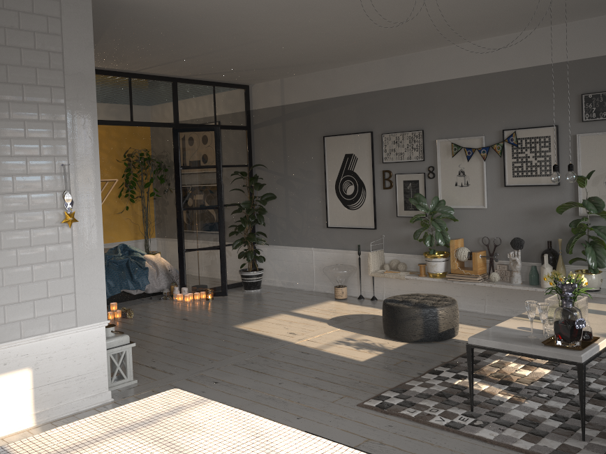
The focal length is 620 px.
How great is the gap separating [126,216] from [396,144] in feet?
17.7

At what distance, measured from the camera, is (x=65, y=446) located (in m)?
1.95

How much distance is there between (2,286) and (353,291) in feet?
16.1

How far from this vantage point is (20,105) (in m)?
4.03

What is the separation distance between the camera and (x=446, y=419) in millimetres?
3957

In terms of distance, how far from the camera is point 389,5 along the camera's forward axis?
509cm

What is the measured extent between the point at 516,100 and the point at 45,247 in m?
4.79

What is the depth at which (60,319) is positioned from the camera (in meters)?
4.29

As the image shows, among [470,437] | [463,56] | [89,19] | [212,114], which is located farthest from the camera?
[212,114]

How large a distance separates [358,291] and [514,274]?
2.25 meters

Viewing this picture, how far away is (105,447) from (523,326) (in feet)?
10.2

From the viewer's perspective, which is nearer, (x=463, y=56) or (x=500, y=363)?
(x=500, y=363)

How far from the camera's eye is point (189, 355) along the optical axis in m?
5.72

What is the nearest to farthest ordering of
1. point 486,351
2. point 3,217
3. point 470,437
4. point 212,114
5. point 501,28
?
point 470,437 → point 3,217 → point 486,351 → point 501,28 → point 212,114

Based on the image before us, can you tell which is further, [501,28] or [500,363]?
[501,28]

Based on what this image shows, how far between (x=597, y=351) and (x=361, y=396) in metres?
1.61

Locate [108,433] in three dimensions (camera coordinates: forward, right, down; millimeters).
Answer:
(2039, -629, 667)

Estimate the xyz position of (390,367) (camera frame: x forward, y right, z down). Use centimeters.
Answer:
(513, 72, 114)

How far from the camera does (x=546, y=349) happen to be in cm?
370

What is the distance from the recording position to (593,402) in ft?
13.6

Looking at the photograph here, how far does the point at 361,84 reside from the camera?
7771 millimetres

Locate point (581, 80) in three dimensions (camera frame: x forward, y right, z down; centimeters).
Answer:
(595, 272, -143)
